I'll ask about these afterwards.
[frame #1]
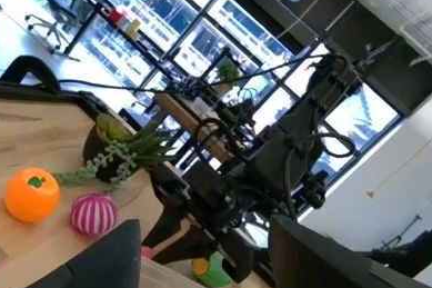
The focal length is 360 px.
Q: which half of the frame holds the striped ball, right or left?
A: left
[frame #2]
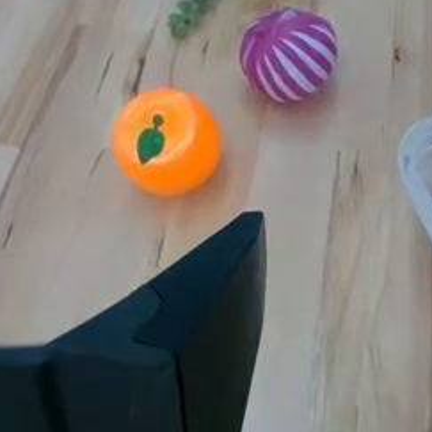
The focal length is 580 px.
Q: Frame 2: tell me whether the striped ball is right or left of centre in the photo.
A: right
